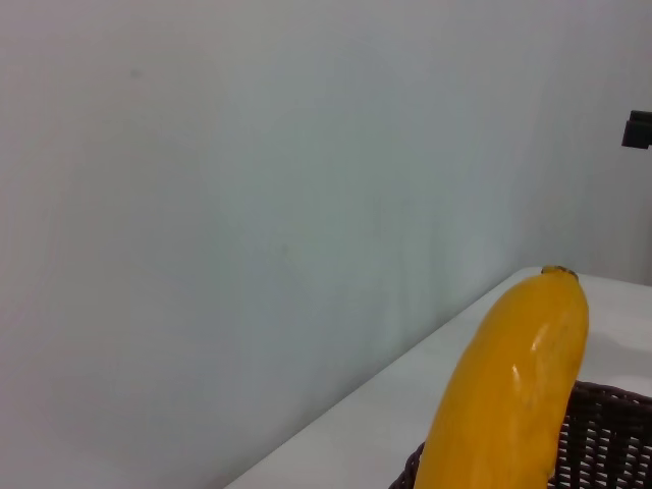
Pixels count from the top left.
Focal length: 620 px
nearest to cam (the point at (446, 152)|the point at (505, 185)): The point at (446, 152)
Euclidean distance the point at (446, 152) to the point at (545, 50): 234 millimetres
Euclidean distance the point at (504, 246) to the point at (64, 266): 580 millimetres
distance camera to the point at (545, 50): 749 millimetres
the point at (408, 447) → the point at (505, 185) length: 375 millimetres
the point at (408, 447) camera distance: 498 millimetres
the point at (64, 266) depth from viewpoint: 341 millimetres
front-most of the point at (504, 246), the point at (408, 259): The point at (408, 259)
